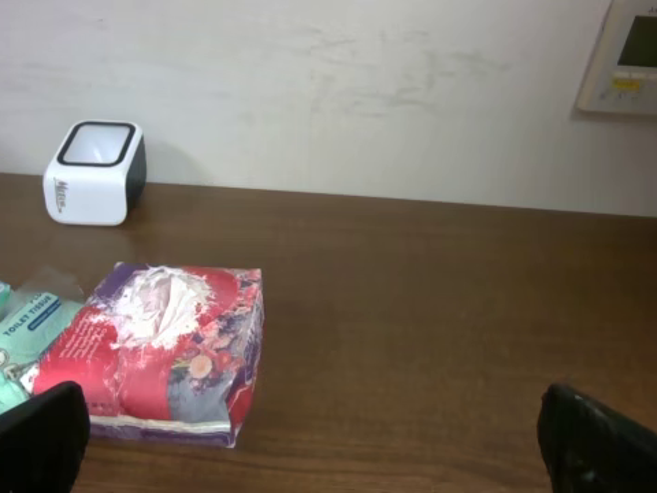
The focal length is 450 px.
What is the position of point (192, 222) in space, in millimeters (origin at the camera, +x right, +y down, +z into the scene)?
(-164, -29, 526)

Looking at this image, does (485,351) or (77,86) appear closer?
(485,351)

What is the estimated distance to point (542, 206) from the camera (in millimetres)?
646

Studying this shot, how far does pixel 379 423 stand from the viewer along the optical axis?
11.85 inches

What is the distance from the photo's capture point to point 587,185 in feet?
2.064

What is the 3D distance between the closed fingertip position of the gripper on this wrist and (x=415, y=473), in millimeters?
212

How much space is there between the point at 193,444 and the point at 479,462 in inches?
7.07

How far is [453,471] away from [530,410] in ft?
0.284

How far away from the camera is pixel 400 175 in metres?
0.621

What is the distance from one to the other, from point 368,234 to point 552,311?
0.693 ft

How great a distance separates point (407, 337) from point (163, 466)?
8.35 inches

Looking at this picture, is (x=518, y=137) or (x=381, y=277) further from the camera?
(x=518, y=137)

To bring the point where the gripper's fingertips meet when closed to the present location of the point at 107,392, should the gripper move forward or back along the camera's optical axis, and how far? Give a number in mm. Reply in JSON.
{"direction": "forward", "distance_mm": 147}

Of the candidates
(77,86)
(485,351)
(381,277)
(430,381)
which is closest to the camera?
(430,381)

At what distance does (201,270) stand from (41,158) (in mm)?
427

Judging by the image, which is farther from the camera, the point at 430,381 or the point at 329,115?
the point at 329,115

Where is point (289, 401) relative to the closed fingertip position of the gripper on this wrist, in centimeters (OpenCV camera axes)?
(-2.3, 7.4, 21.4)

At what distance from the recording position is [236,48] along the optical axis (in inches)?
21.13

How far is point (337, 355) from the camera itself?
1.160 ft

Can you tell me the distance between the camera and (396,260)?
49.1 cm

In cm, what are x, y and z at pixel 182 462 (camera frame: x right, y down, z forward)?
(-8.7, 12.9, 26.0)

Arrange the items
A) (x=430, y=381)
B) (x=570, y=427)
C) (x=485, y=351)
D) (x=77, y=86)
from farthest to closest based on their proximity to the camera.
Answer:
1. (x=77, y=86)
2. (x=485, y=351)
3. (x=430, y=381)
4. (x=570, y=427)

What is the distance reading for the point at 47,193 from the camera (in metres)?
0.474

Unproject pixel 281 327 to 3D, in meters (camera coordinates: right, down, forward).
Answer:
(-0.040, 0.069, 0.375)

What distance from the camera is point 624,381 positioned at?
0.361 metres

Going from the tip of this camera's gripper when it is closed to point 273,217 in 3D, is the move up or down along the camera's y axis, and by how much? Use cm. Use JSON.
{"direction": "up", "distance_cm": 7.2}

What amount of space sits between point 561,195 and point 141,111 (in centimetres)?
58.7
